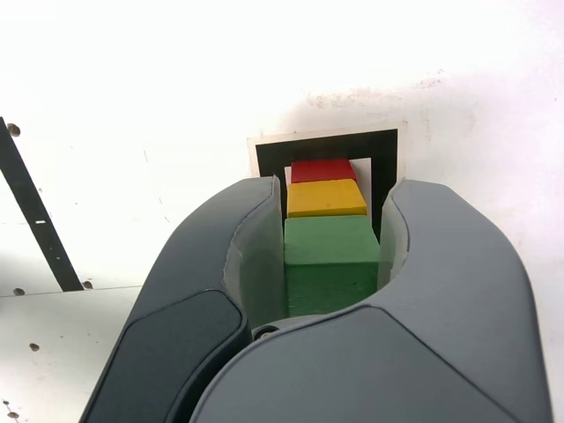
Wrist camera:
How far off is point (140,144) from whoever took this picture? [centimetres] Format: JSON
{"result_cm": 24.1}
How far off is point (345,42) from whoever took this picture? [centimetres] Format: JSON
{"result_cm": 21.0}
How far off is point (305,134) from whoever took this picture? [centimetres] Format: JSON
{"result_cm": 23.5}
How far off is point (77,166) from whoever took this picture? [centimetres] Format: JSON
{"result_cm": 25.0}
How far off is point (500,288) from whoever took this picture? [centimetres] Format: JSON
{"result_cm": 6.3}
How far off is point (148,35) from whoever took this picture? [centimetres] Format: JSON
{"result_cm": 21.1}
